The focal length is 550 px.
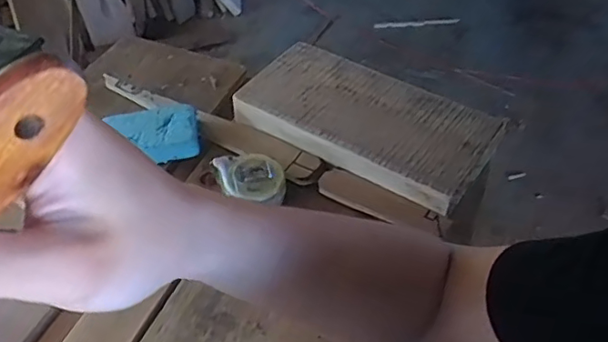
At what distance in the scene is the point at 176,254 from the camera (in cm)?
21.7

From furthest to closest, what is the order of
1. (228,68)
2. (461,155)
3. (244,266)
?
(228,68) > (461,155) > (244,266)

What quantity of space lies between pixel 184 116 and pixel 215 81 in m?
0.105

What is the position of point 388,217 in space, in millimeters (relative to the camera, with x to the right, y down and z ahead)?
(82, 46, 535)

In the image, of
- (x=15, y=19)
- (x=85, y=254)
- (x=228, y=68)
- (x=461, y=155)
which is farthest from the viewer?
(x=15, y=19)

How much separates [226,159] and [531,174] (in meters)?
1.466

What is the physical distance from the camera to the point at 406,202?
53.6 centimetres

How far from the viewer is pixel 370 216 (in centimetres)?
54.3

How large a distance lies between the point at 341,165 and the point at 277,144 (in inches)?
3.23

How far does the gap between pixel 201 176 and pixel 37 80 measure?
1.449 ft

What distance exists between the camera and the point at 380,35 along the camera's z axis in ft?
7.774

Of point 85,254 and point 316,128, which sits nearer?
point 85,254

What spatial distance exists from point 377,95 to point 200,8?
2.039 meters

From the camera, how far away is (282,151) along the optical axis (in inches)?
23.68

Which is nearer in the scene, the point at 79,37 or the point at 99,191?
the point at 99,191

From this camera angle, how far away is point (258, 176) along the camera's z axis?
1.737 ft

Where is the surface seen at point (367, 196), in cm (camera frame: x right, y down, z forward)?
(6.3, 2.5, 54.9)

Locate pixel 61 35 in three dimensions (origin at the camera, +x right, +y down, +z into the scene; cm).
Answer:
(-97.0, -54.1, 222.7)

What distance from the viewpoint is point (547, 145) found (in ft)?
5.934

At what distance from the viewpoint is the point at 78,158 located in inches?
6.98

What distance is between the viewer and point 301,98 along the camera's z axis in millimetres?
600

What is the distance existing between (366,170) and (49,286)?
40.5 centimetres

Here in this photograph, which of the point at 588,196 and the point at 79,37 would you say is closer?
the point at 588,196
